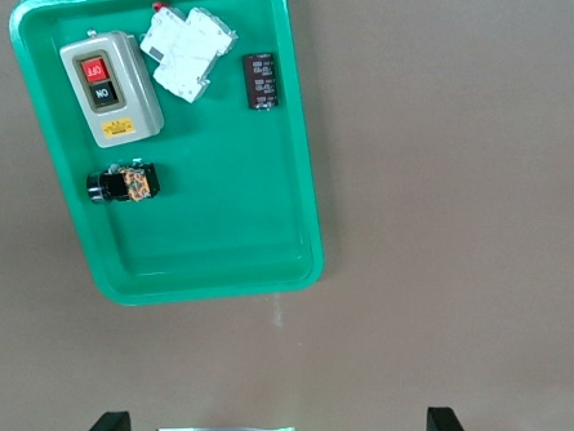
Can you see the green tray? Format: JSON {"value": true}
